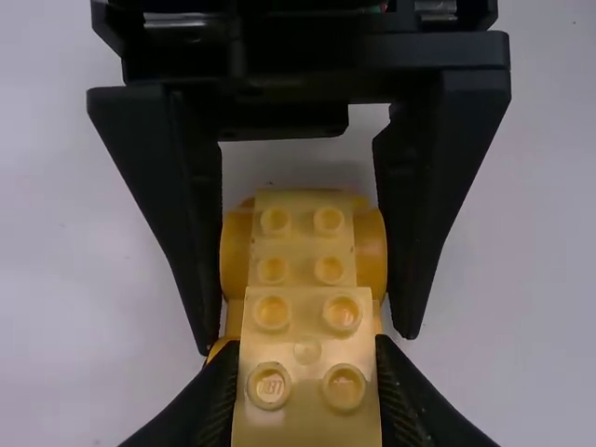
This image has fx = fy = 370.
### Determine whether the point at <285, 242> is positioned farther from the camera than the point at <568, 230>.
No.

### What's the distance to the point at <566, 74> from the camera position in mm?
202 millimeters.

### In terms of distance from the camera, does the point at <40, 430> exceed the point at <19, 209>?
No.

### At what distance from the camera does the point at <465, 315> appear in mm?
139 millimeters.

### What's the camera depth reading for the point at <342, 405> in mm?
87 millimeters.

